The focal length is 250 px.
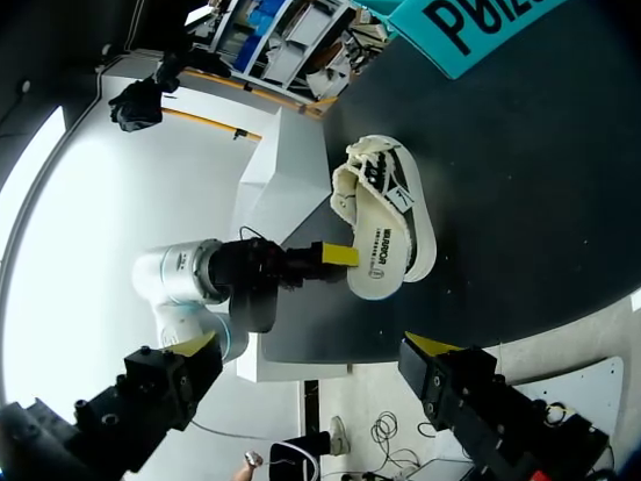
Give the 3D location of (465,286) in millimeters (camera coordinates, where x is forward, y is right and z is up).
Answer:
(243, 166, -50)

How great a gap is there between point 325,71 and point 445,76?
87.05 inches

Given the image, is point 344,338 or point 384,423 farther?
point 384,423

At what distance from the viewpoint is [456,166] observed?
282 millimetres

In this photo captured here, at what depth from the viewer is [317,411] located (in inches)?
58.25

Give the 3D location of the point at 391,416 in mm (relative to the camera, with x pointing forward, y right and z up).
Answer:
(987, 379, -900)

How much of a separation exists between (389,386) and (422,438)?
34.9 centimetres

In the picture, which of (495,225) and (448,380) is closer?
(448,380)

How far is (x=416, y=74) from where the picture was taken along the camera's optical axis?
37.5 centimetres

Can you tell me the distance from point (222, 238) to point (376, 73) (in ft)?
4.730

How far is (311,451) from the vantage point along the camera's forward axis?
1003 mm

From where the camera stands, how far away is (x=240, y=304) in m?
0.269

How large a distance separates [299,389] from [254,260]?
1624mm

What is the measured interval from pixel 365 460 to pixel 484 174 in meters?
1.543

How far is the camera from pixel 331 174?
22.65 inches

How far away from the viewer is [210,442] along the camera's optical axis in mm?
1069

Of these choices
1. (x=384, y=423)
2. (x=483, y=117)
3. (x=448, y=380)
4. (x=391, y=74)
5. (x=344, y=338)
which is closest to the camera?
(x=448, y=380)

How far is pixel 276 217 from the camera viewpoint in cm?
61.9

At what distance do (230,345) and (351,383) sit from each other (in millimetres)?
1234

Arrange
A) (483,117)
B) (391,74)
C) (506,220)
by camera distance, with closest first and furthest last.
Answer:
(506,220) < (483,117) < (391,74)

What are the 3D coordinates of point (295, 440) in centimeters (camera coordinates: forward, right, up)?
(99.6, -12.7, -108.2)

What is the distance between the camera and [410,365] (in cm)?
9.3

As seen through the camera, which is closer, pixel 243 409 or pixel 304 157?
pixel 304 157
